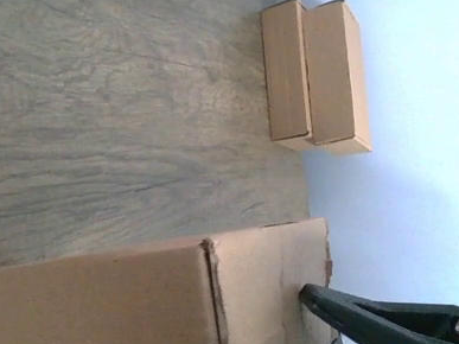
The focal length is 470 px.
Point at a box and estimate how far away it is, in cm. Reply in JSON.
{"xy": [166, 333], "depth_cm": 11.2}
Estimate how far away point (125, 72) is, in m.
0.380
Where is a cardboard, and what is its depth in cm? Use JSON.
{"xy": [291, 122], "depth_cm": 60.8}
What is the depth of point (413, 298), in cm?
72.0
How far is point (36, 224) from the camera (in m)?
0.293
